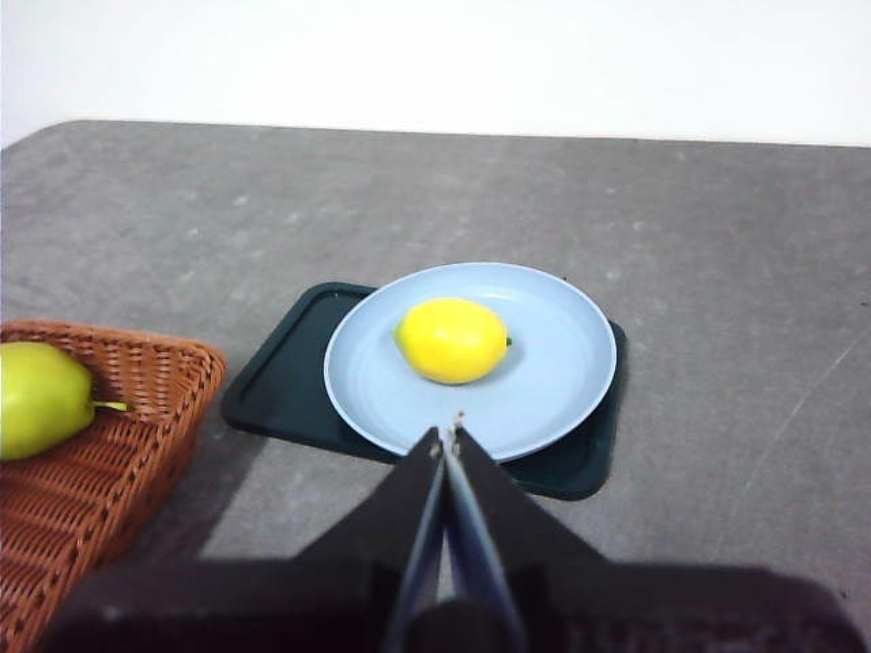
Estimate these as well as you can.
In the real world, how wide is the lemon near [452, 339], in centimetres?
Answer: 6.8 centimetres
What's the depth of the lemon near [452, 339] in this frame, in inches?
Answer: 15.5 inches
